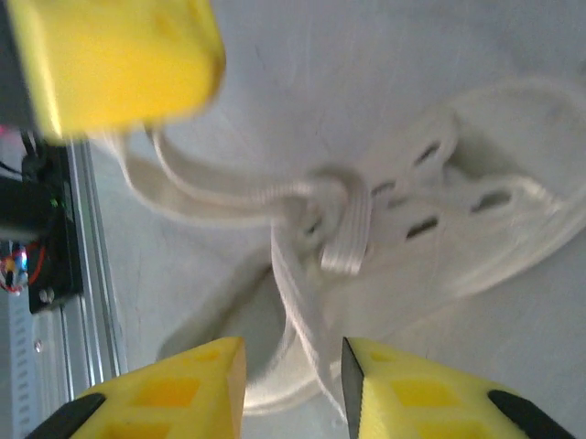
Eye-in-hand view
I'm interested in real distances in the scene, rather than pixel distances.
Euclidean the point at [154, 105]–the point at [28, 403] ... 40.0 cm.
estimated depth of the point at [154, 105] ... 8.1 cm.
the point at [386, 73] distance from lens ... 24.5 cm.
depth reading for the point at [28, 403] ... 34.5 cm.
